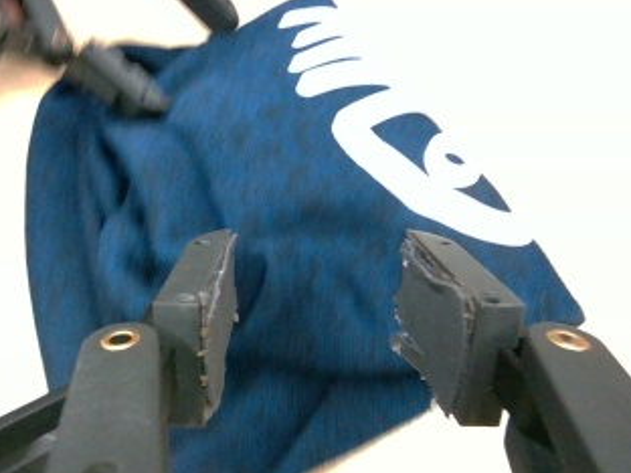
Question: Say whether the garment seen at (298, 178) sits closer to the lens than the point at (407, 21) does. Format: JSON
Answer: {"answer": true}

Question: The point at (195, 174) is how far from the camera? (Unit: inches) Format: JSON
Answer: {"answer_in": 6.8}

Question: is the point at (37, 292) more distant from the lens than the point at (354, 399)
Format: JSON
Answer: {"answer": true}

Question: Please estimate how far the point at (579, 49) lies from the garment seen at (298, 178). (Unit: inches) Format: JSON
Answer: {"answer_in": 8.0}

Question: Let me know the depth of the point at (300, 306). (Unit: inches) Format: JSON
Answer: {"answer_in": 6.0}

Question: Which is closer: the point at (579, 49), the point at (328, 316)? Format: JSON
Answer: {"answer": "point at (328, 316)"}

